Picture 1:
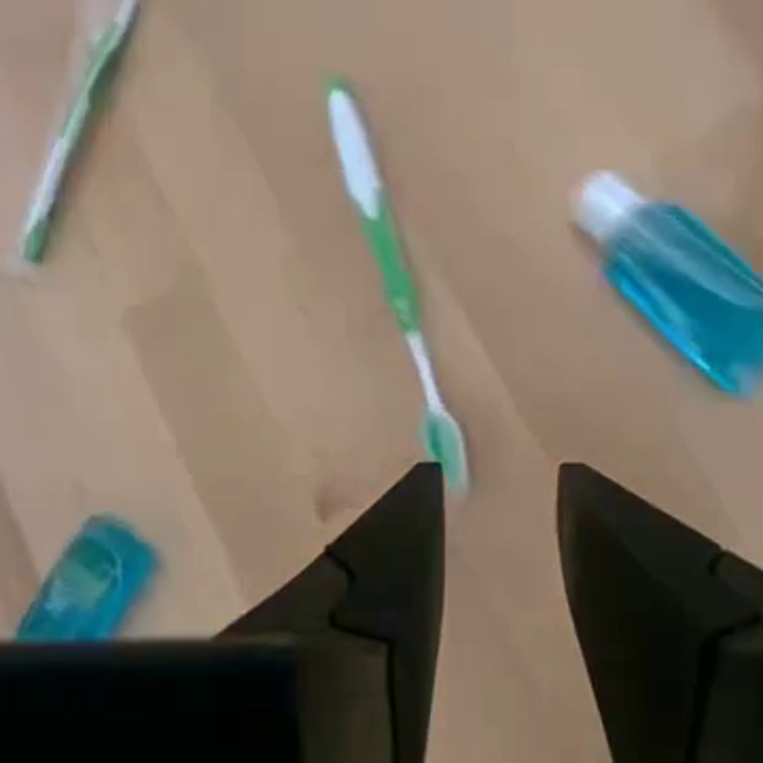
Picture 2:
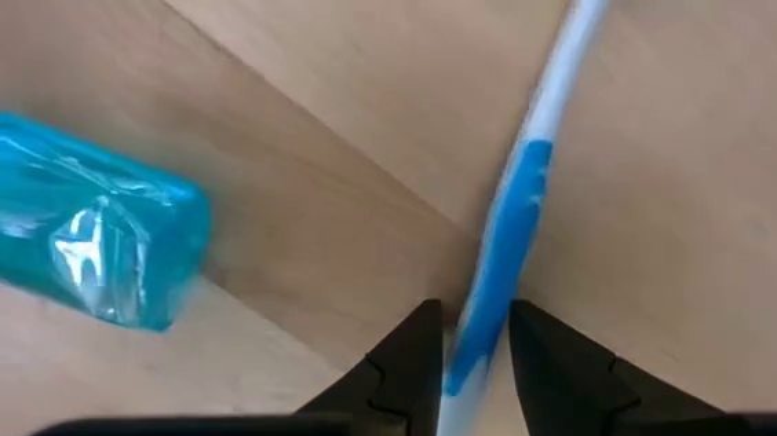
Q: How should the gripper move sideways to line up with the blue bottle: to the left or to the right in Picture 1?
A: Right
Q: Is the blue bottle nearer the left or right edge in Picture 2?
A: Left
